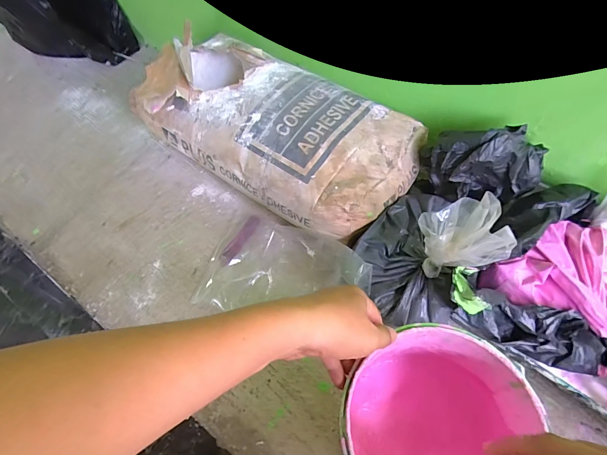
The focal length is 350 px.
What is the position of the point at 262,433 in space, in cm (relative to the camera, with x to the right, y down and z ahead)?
(-5.7, 28.7, 48.5)

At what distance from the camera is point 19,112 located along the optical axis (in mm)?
955

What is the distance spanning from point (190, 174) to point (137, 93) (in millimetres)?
179

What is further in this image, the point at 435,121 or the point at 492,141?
the point at 435,121

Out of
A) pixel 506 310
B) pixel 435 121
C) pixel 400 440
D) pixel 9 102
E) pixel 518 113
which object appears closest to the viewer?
pixel 400 440

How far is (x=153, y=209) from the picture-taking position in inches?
27.78

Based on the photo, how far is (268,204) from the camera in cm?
60.4

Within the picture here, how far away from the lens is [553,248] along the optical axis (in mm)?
500

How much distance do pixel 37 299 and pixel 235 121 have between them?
0.468m

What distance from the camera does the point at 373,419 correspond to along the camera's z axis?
0.425m

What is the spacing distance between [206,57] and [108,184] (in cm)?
34.3

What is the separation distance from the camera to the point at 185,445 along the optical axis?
19.17 inches

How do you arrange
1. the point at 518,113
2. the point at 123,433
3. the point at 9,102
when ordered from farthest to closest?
the point at 9,102 → the point at 518,113 → the point at 123,433

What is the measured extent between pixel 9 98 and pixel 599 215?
4.528ft

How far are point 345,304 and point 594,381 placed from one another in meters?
0.420

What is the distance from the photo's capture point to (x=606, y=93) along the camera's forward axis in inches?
17.87

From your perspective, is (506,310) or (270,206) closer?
(506,310)

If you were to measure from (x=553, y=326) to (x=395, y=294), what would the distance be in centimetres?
19.6

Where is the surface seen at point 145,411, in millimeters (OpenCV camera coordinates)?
(-79, 92, 176)

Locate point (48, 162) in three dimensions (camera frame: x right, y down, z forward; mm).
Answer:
(-567, -144, 776)

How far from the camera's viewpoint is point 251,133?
59.3cm

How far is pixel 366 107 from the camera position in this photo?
59.4 cm

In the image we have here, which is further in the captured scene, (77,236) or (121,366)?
(77,236)
